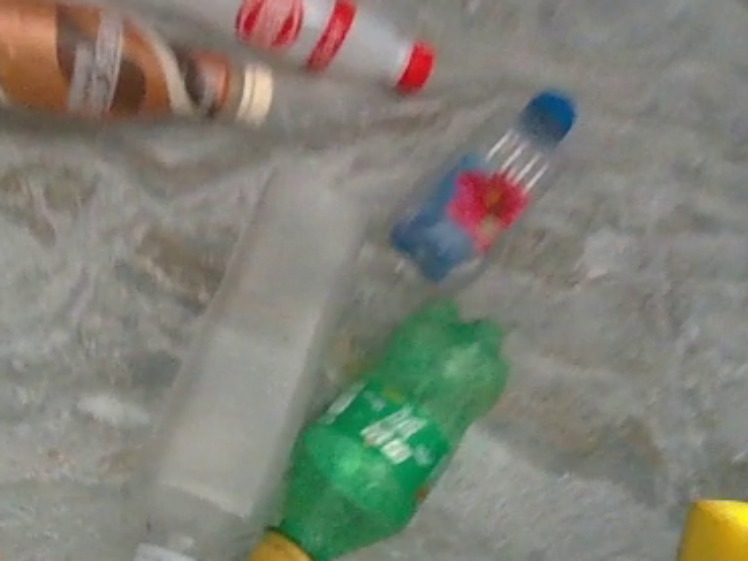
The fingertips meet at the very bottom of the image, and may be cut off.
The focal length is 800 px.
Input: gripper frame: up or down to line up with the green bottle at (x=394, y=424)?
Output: Down.
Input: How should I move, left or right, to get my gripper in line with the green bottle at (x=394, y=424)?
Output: Right.
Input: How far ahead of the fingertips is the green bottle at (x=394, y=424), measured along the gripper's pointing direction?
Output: Roughly 21.1 centimeters.
